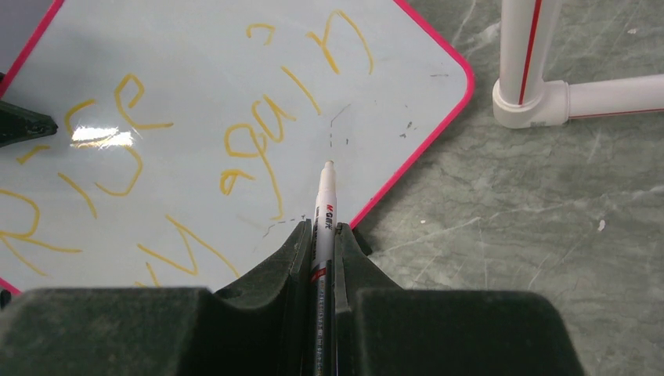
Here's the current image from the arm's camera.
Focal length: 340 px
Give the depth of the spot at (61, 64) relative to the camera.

265 millimeters or so.

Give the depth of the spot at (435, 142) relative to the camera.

307 millimeters or so.

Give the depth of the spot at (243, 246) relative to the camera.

292 millimeters or so.

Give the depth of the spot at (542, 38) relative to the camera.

163 millimeters or so.

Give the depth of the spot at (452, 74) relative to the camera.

268 millimeters or so.

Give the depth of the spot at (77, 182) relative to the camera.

285 millimeters or so.

